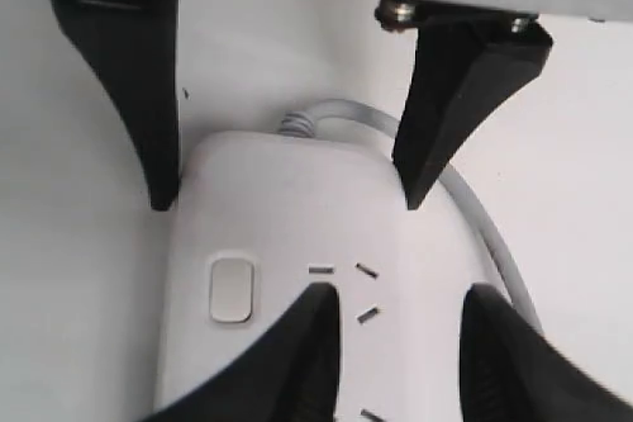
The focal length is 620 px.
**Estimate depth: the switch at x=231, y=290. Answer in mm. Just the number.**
172

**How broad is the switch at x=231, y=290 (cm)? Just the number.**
1

